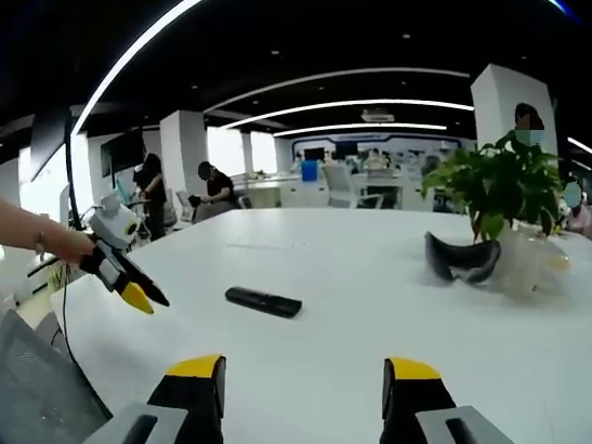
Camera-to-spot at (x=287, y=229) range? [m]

0.85 m

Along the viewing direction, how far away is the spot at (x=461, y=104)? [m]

3.30 m

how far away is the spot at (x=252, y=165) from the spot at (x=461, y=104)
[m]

4.91 m

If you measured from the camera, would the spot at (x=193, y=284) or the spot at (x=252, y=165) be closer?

the spot at (x=193, y=284)

